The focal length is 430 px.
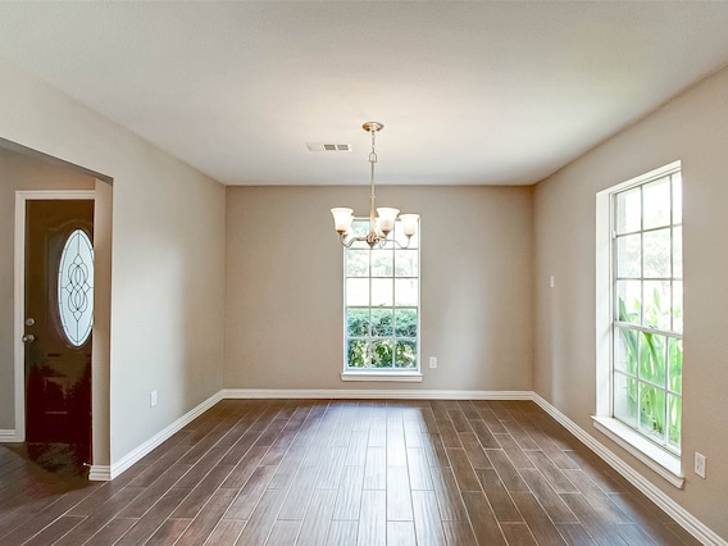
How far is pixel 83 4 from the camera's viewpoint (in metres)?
1.67

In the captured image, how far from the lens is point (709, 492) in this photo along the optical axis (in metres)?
2.27

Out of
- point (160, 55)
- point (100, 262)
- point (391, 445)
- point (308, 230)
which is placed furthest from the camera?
point (308, 230)

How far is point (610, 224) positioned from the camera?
138 inches

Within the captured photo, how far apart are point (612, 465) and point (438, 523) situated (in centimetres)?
159

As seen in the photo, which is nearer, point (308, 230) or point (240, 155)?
point (240, 155)

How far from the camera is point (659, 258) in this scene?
2899mm

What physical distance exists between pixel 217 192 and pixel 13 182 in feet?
6.03

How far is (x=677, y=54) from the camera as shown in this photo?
2035 millimetres

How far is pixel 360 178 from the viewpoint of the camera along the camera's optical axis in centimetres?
468

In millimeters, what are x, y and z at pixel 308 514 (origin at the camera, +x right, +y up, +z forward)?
(-331, -1431, 2532)

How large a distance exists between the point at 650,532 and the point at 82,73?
395 centimetres

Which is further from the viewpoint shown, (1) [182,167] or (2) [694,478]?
(1) [182,167]

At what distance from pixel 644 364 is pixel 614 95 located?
1885 millimetres

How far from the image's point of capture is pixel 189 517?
98.2 inches

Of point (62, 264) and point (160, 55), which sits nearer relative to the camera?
point (160, 55)

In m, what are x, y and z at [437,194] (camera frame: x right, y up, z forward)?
(0.87, 0.93, 5.05)

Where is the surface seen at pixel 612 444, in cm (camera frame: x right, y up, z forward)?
(186, -128, 323)

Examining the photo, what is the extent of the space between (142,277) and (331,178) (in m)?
2.18

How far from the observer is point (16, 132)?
2.20 m

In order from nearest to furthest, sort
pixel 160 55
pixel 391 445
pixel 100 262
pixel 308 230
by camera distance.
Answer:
pixel 160 55
pixel 100 262
pixel 391 445
pixel 308 230

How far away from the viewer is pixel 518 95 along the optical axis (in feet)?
8.23

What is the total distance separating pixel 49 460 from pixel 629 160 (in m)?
4.82
